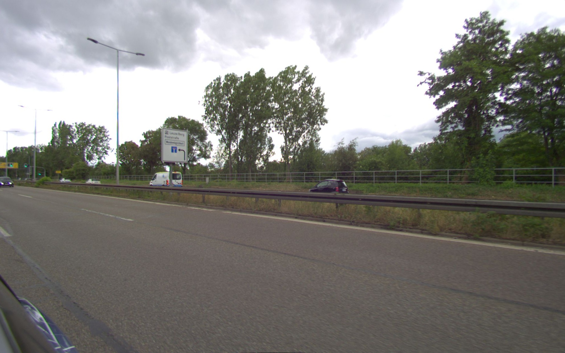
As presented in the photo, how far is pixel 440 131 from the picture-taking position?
26.7m

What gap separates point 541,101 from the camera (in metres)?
21.1

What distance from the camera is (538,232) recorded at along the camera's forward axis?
638cm

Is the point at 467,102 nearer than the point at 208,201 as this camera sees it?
No

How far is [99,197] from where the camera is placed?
875 inches

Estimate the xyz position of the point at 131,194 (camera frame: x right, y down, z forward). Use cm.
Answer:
(-1038, 127, 2077)

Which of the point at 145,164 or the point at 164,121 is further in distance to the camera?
the point at 145,164

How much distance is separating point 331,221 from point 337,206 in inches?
36.5

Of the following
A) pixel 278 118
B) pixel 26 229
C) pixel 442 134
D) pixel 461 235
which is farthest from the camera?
pixel 278 118

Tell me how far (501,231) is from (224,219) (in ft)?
26.3

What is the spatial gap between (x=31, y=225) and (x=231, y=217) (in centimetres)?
658

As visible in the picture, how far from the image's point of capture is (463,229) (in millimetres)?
7410

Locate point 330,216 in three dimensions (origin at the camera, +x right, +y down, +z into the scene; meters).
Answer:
(1.74, 1.32, 9.73)

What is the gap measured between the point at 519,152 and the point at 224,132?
37635mm

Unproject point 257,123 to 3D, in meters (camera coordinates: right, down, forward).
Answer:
(-3.23, -7.74, 45.45)

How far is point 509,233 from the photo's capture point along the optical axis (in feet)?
21.8

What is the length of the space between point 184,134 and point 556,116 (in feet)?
86.9

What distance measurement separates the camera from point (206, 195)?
1447 cm

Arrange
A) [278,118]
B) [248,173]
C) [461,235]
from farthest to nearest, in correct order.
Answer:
1. [248,173]
2. [278,118]
3. [461,235]

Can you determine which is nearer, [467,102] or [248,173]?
[467,102]

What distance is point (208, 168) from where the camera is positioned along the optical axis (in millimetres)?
62245

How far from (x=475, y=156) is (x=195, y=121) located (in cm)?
4995

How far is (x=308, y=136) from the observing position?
44968 mm
